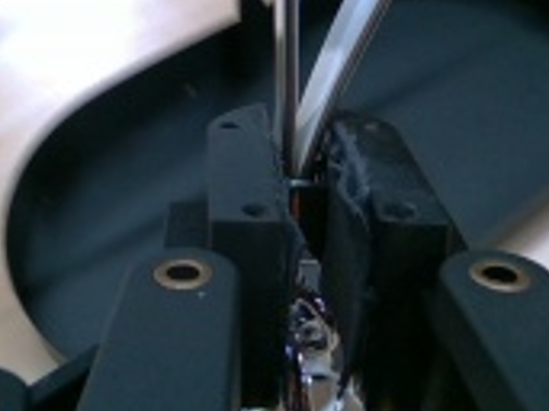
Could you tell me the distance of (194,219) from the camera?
0.316ft

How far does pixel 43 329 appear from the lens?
259 mm

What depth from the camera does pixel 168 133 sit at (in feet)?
1.05

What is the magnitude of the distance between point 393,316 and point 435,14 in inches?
12.32

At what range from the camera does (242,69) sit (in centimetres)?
33.3

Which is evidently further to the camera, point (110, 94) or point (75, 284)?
point (110, 94)

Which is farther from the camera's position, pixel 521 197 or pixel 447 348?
pixel 521 197

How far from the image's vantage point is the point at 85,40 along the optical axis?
0.37 meters

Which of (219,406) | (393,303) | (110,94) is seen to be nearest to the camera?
(219,406)

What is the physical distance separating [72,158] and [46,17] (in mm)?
127

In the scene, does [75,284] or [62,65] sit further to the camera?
[62,65]

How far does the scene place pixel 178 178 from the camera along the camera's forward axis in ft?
1.00

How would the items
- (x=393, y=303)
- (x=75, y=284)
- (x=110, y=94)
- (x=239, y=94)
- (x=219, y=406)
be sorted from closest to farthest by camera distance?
(x=219, y=406) → (x=393, y=303) → (x=75, y=284) → (x=110, y=94) → (x=239, y=94)

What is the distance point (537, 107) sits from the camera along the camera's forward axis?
331mm

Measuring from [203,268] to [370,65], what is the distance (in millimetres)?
286

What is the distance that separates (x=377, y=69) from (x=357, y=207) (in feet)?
0.88

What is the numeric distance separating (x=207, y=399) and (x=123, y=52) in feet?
1.07

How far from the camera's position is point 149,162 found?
31.1 centimetres

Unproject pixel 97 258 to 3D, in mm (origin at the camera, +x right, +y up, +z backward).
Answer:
(-72, -21, -281)

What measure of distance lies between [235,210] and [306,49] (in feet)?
0.91

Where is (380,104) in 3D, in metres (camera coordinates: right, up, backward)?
(0.049, 0.048, -0.330)

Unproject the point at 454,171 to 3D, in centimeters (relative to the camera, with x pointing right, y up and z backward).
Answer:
(7.8, 1.5, -30.9)

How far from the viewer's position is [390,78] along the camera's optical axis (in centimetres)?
34.1
